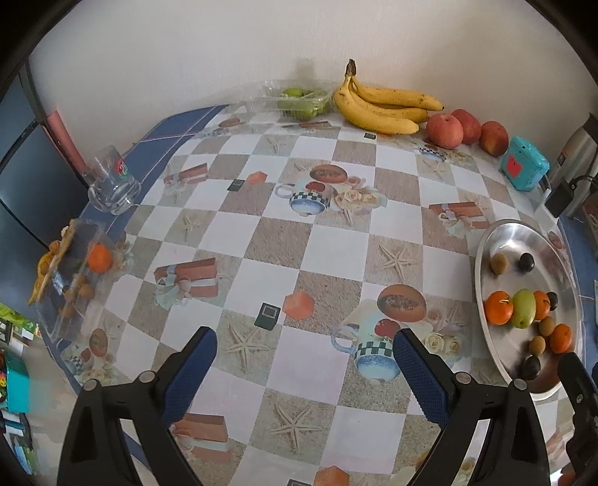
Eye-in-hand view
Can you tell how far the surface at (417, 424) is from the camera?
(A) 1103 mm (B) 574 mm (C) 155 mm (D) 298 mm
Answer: C
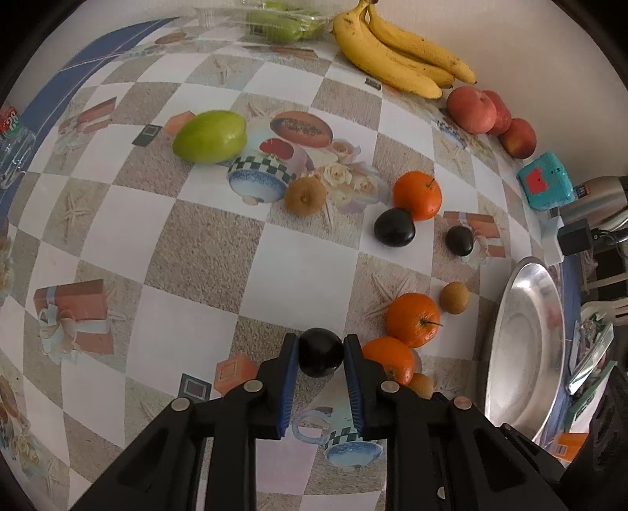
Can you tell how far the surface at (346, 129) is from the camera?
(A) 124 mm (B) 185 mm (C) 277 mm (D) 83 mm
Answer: B
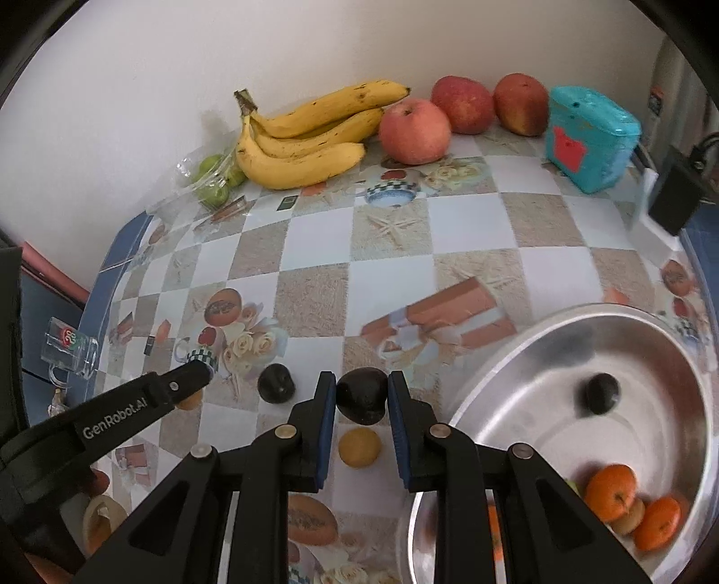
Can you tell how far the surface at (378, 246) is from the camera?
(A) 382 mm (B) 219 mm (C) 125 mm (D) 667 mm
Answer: B
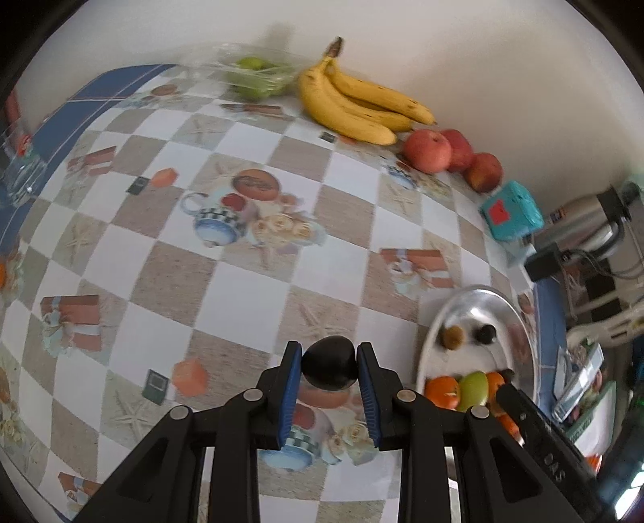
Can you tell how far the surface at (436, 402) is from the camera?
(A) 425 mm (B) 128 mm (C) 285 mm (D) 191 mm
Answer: D
